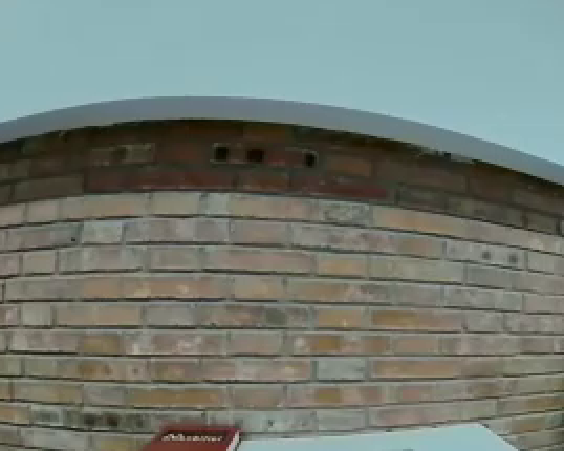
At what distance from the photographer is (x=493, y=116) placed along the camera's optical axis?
599 millimetres

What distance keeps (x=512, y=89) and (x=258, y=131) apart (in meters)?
0.565

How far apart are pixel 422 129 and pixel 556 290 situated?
554 mm

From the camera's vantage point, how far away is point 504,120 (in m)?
0.596

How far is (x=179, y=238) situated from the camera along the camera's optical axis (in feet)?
2.347

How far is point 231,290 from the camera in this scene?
2.236 feet

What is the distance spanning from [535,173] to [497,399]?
595mm

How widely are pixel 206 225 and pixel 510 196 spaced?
2.346 feet

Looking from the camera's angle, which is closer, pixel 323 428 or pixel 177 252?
pixel 323 428

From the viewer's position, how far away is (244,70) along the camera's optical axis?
640mm

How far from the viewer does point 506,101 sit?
1.992 feet

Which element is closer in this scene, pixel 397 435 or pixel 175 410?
pixel 397 435

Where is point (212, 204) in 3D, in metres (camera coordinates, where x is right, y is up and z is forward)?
(-0.142, 0.045, 0.726)

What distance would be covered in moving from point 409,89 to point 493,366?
0.659 m

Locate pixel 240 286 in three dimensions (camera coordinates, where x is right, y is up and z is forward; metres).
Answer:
(-0.088, -0.120, 0.682)

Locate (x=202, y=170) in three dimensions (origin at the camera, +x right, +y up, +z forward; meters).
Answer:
(-0.168, 0.116, 0.745)

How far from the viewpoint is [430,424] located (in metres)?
0.570

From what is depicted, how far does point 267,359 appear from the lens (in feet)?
2.106

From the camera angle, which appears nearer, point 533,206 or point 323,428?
point 323,428

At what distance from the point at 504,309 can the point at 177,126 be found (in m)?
0.868

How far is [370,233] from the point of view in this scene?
0.689 m
